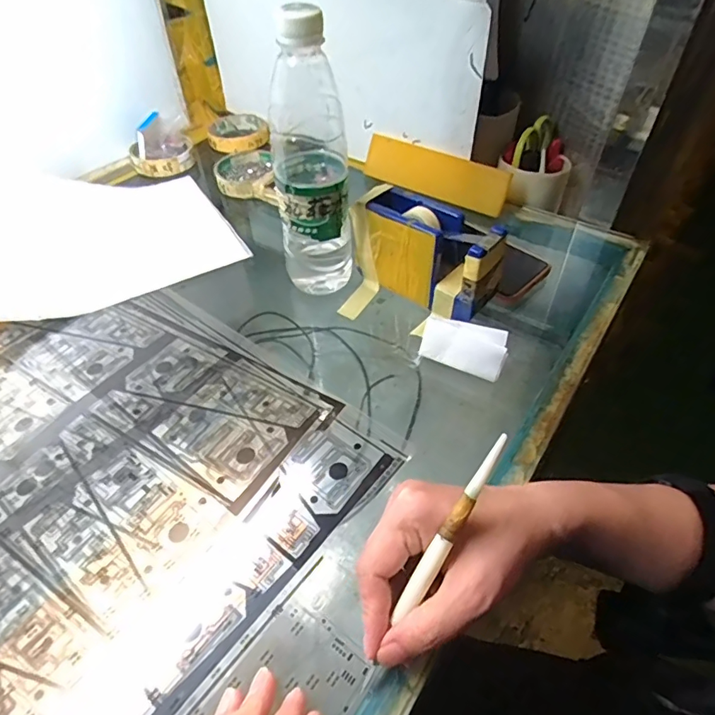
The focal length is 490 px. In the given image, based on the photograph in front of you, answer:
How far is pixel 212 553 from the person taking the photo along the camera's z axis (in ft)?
1.01

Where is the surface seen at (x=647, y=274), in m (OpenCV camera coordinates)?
(0.703, -0.201, 1.197)

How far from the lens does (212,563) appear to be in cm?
30.4

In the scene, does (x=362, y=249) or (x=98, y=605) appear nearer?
(x=98, y=605)

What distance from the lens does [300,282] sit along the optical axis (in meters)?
0.49

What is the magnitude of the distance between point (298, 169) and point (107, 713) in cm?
41.1

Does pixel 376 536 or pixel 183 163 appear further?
pixel 183 163

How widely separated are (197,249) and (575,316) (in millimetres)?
478

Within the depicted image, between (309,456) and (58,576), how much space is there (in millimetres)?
170

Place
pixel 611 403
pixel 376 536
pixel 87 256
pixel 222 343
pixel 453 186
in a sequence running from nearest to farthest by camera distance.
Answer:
pixel 376 536, pixel 222 343, pixel 87 256, pixel 453 186, pixel 611 403

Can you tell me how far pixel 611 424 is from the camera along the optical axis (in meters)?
1.58

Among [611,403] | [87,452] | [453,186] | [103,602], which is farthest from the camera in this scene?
[611,403]

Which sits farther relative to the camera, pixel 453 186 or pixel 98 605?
pixel 453 186

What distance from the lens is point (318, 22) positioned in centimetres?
33.4

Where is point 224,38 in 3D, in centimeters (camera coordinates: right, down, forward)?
(-19.0, -45.4, 70.3)

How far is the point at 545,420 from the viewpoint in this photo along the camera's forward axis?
1.239 feet

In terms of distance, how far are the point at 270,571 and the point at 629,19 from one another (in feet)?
2.00

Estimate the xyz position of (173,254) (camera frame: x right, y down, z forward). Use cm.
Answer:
(-20.1, -11.2, 53.8)

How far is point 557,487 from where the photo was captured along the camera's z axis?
0.29 m

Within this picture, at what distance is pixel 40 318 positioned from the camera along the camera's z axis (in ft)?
1.50

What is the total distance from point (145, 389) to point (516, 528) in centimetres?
30.1

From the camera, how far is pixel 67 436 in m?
0.37

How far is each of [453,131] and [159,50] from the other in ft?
1.42
